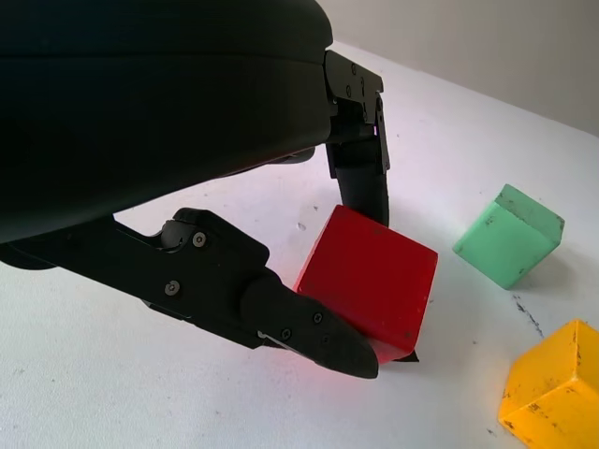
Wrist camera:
For my lab report, what is the width of the green block at pixel x=517, y=231? A rough figure will do. Write numbers in words.
Answer:
Fifty-seven millimetres
Which object lies further away from the lens, the green block at pixel x=517, y=231 or the yellow block at pixel x=549, y=404?
Answer:
The green block
Length of the straight line joining the green block at pixel x=517, y=231 and the yellow block at pixel x=549, y=404? A rough figure will do. Write numbers in words.
Answer:
One hundred four millimetres
